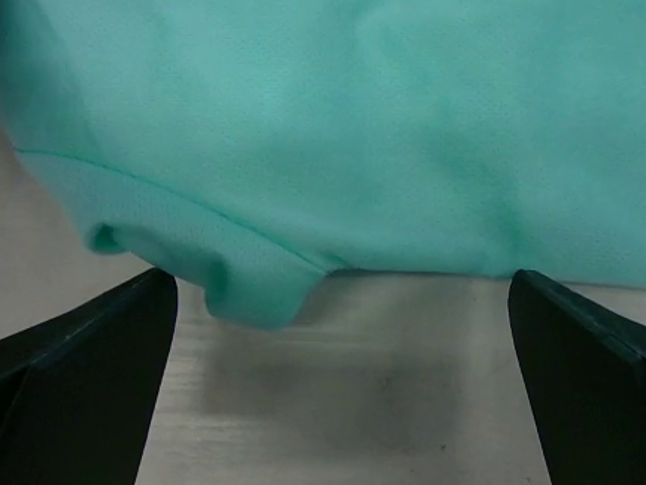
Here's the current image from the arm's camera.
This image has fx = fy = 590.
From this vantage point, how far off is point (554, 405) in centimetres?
11.7 centimetres
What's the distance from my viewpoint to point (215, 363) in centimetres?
17.9 centimetres
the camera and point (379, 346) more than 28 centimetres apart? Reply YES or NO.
NO
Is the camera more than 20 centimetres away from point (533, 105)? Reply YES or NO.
NO
